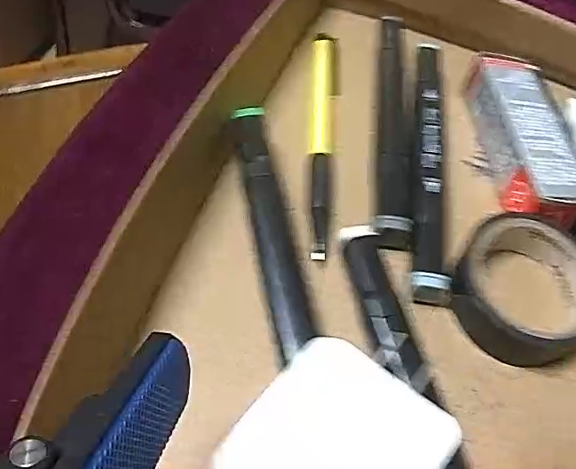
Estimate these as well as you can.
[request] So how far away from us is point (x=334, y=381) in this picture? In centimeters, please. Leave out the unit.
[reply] 13.2
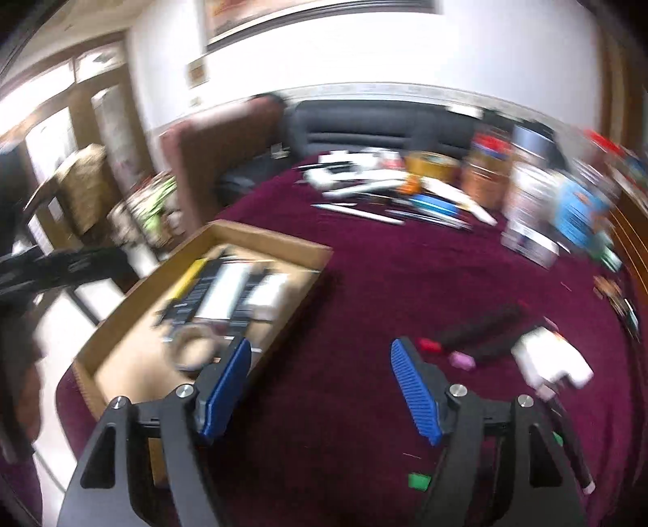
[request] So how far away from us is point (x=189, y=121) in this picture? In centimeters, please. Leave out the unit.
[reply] 101.1
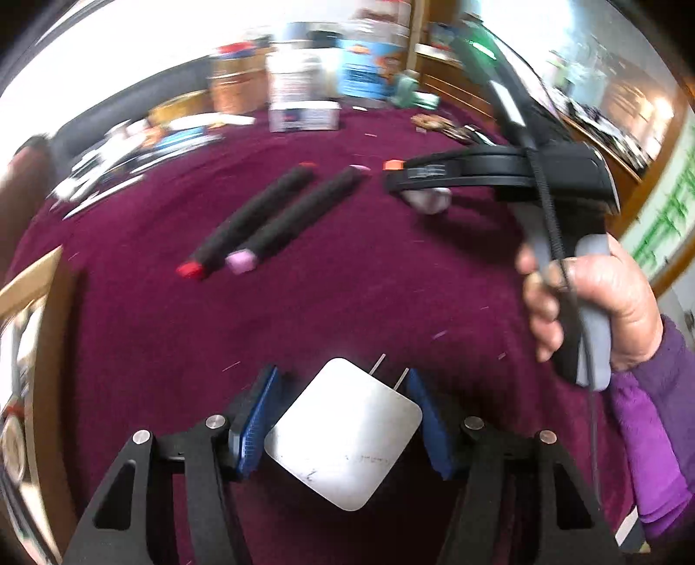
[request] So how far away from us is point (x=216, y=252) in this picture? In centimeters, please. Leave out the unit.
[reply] 16.7
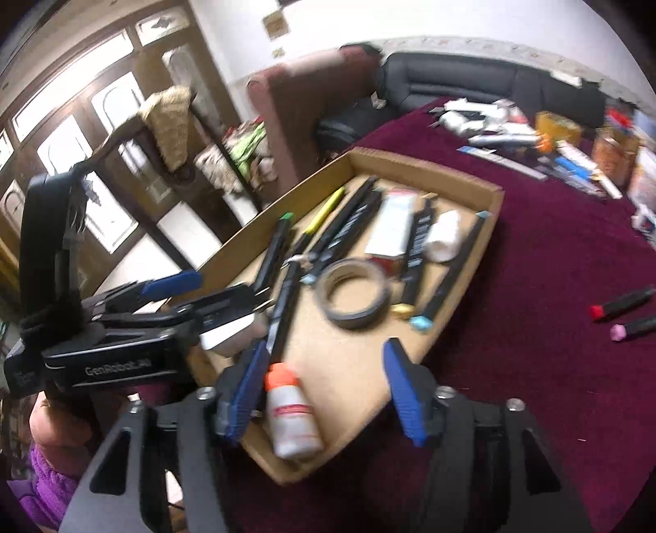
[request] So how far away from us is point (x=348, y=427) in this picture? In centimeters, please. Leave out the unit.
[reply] 14.6
